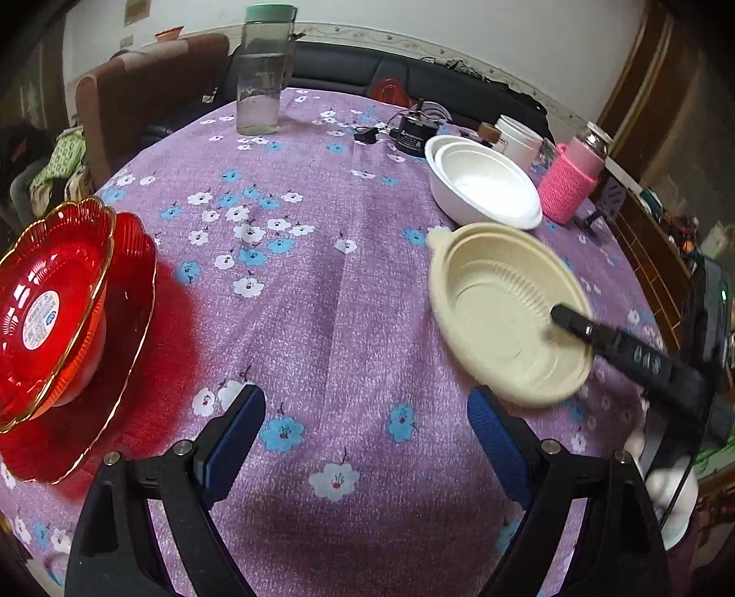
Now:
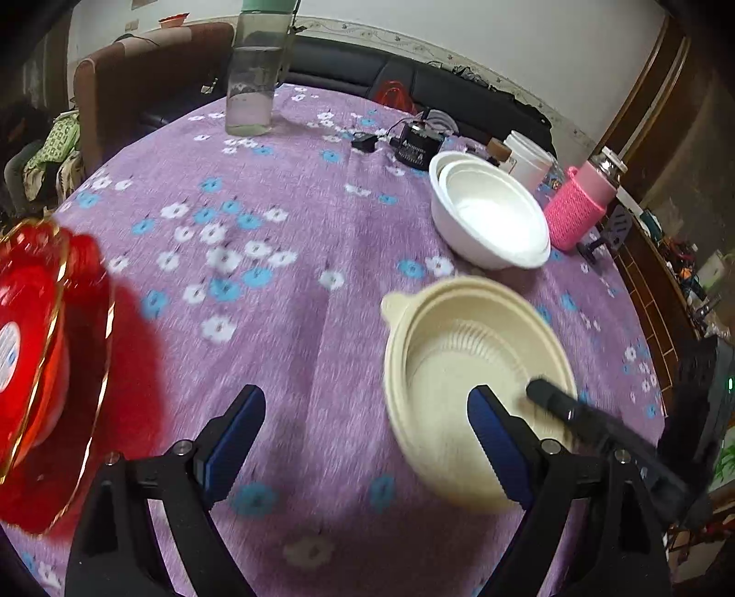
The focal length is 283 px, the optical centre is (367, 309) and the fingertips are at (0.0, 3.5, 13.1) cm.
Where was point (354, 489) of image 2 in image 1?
[375, 416]
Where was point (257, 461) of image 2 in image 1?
[284, 396]
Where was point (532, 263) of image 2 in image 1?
[527, 226]
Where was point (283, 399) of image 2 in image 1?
[308, 339]
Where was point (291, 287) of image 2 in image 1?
[310, 252]
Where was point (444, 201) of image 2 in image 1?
[442, 178]
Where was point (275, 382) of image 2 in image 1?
[300, 326]
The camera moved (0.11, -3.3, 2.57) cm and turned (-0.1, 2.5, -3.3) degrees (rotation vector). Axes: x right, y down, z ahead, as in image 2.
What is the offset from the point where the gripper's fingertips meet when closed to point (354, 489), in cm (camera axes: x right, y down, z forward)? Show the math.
Same point in image 1: (375, 416)
Lens distortion: too large to triangulate
Depth ≈ 13.0 cm
Right of the camera ≈ -0.7 cm
Down from the camera ≈ 9.7 cm
Offset = (right, down, depth) - fingertips = (-0.7, 9.7, 13.0) - (0.0, 3.5, 13.1) = (-0.7, 6.2, -0.1) cm
Is that point where the fingertips would close? no
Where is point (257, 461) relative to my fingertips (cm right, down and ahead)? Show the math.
Same point in image 1: (284, 396)
Lens distortion: too large to triangulate
Depth ≈ 12.5 cm
Right of the camera ≈ -5.8 cm
Down from the camera ≈ 8.0 cm
Offset = (right, down, depth) - fingertips = (-5.8, 8.0, 12.5) - (0.0, 3.5, 13.1) = (-5.8, 4.5, -0.6) cm
Is that point where the fingertips would close? no
